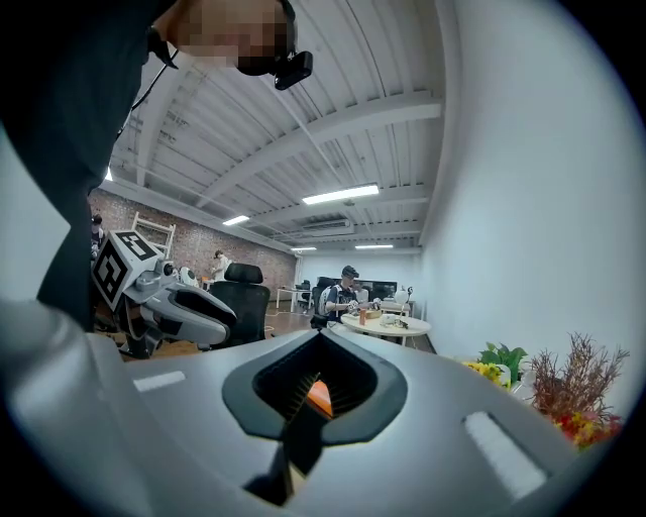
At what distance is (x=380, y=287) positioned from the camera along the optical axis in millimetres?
5343

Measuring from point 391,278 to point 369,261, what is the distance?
3.197 feet

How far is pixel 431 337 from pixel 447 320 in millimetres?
1163

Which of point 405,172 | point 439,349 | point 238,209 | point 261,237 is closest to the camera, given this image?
point 439,349

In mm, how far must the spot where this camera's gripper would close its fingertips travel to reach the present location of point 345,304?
1966

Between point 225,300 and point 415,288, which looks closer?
point 225,300

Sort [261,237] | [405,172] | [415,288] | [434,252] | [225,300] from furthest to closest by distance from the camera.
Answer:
1. [261,237]
2. [415,288]
3. [434,252]
4. [405,172]
5. [225,300]

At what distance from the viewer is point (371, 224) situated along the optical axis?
449.6cm

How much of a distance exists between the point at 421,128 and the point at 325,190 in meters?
2.058

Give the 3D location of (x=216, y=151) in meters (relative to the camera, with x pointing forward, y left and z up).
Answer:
(1.958, 1.771, 1.730)

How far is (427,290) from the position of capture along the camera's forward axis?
347.2cm

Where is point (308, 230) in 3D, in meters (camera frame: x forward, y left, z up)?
(4.679, 0.415, 0.745)

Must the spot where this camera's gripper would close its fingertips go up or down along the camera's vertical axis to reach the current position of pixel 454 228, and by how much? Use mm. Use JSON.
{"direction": "up", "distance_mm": 390}

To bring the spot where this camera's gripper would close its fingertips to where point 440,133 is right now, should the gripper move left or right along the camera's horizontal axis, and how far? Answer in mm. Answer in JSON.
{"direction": "right", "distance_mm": 1371}

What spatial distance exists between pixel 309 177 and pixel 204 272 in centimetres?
401.9

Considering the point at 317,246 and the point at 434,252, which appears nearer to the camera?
the point at 434,252

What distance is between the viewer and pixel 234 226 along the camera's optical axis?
4638 mm

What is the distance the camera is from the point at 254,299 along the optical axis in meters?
1.297

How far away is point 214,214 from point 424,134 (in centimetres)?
533.6

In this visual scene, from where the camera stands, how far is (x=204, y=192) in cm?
304.9

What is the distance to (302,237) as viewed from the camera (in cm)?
538.0

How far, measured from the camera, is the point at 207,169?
234.1 centimetres

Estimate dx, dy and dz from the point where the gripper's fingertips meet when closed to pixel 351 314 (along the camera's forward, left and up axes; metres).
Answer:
(1.684, -0.381, -0.694)

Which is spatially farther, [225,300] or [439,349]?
[439,349]

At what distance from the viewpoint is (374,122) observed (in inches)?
47.37

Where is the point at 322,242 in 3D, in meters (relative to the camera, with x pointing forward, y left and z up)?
(5.740, -0.032, 0.447)

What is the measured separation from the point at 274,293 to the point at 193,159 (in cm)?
493.3
